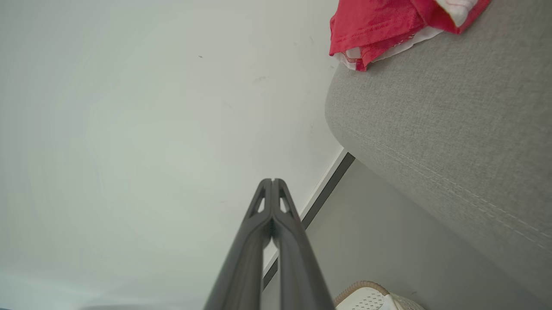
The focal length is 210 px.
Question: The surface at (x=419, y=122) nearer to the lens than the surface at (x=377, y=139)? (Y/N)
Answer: Y.

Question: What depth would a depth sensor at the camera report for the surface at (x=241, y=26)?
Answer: About 54.1cm.

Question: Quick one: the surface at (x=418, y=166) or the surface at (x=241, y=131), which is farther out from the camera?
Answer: The surface at (x=241, y=131).

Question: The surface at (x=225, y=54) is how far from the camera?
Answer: About 56.3cm.

